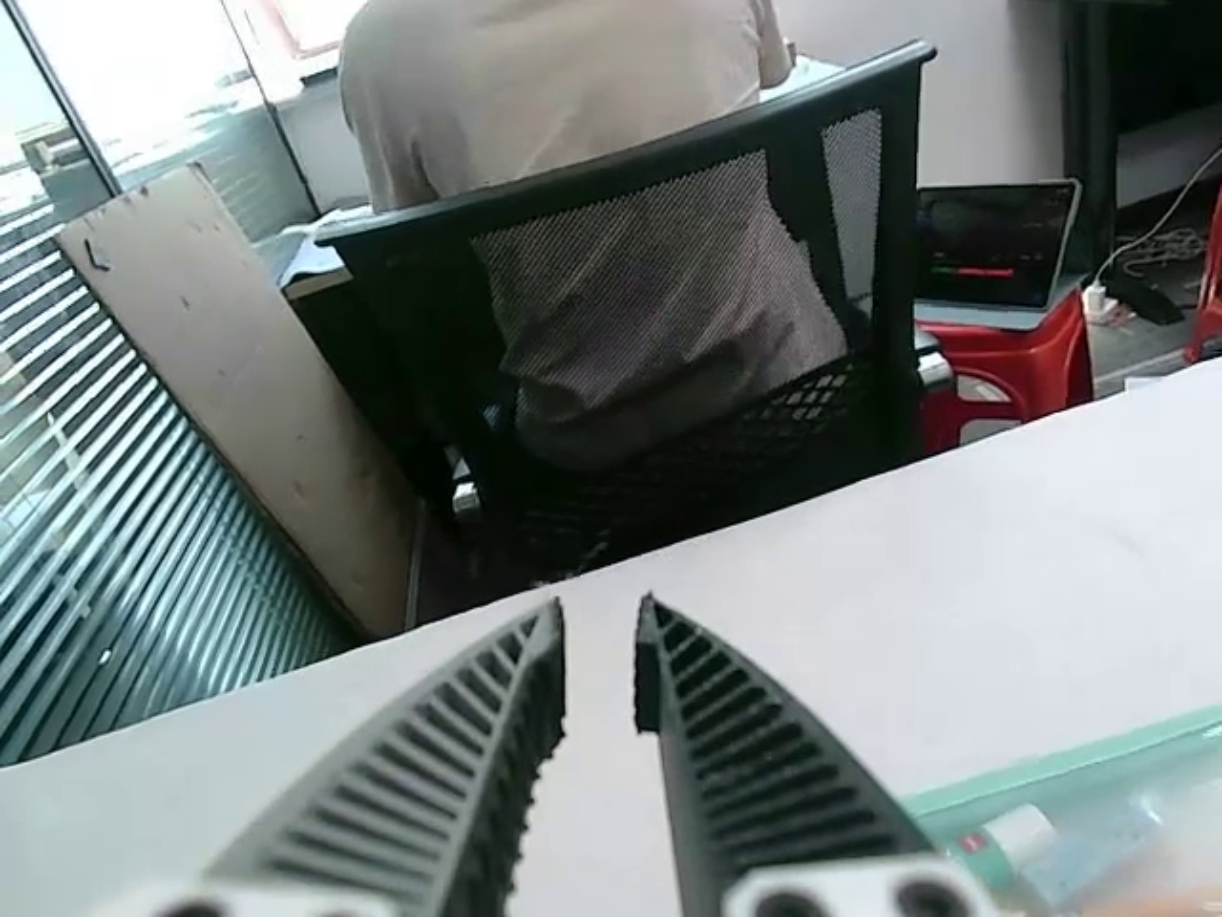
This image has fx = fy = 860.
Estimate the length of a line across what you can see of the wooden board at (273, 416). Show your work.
Actual size: about 70.1 cm
Endpoints: (122, 197), (406, 607)
Apparent size = sqrt((406 - 122)^2 + (607 - 197)^2) = 499 px
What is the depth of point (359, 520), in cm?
134.4
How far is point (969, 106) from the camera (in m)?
1.901
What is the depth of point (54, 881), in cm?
44.6
